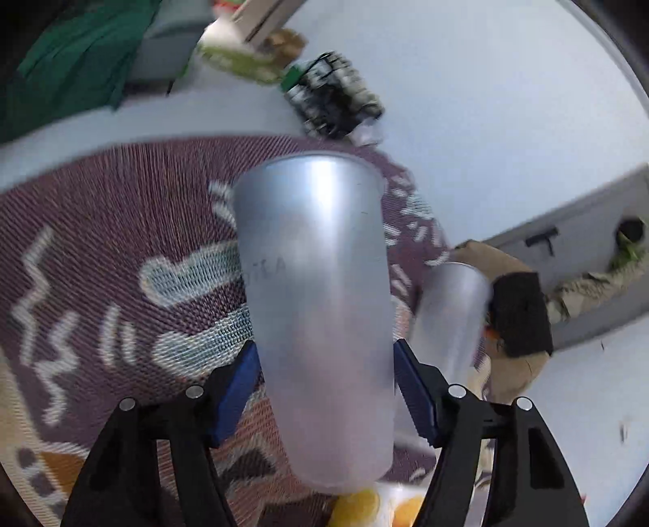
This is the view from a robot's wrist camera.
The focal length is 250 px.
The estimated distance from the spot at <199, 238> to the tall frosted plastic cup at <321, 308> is 8.5cm.
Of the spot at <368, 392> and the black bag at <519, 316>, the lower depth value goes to the spot at <368, 392>.
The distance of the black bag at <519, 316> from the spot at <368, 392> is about 84.4cm.
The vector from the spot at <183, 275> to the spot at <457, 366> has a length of 22.7cm.
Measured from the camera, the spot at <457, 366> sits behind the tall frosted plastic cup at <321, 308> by 10.0cm.
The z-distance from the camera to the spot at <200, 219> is 12.9cm.
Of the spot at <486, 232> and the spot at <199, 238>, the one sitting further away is the spot at <486, 232>.
